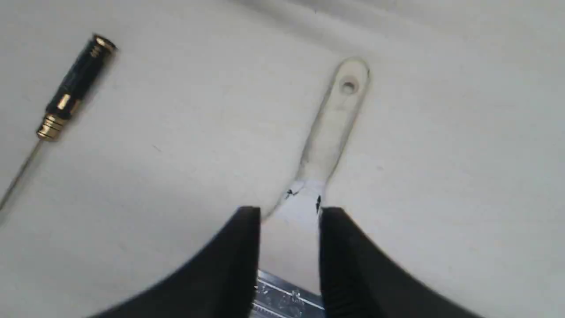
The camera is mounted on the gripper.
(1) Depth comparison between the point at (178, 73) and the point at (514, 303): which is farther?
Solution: The point at (178, 73) sits farther back.
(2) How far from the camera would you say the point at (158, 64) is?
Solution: 30cm or so.
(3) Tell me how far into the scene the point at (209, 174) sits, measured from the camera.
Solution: The depth is 28cm.
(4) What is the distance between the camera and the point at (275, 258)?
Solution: I'd estimate 27cm.
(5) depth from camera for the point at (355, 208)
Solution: The point at (355, 208) sits about 27cm away.
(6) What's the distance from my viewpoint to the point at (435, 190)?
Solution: 27cm from the camera.
